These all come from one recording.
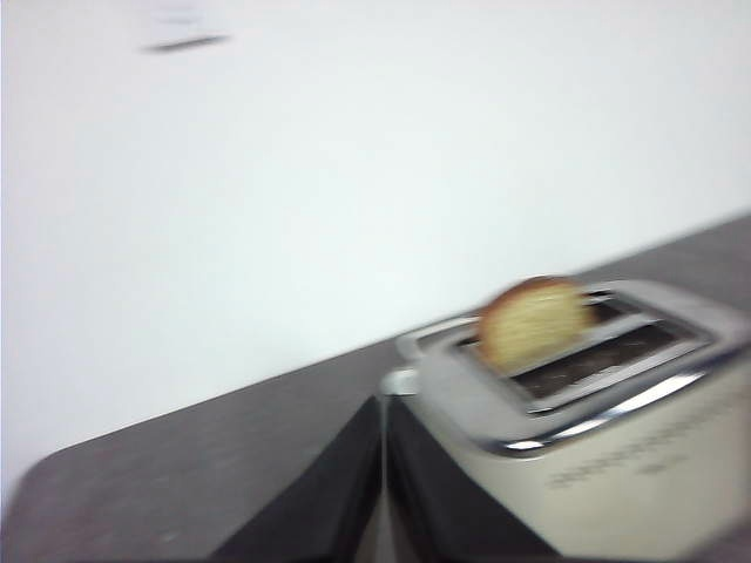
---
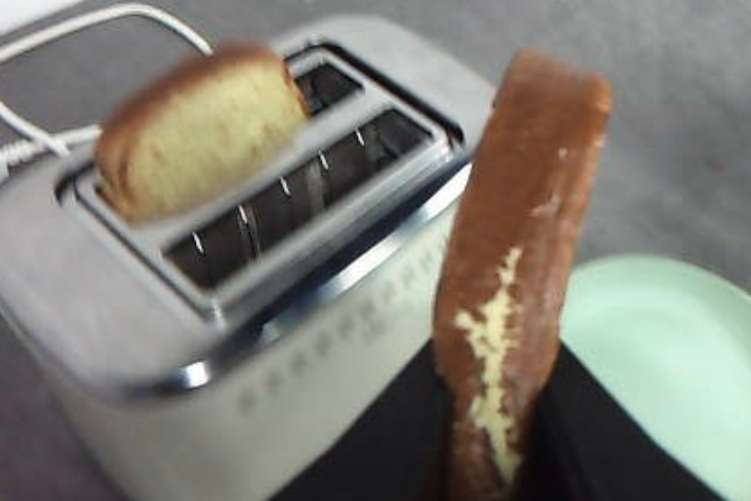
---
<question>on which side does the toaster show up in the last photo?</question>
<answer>left</answer>
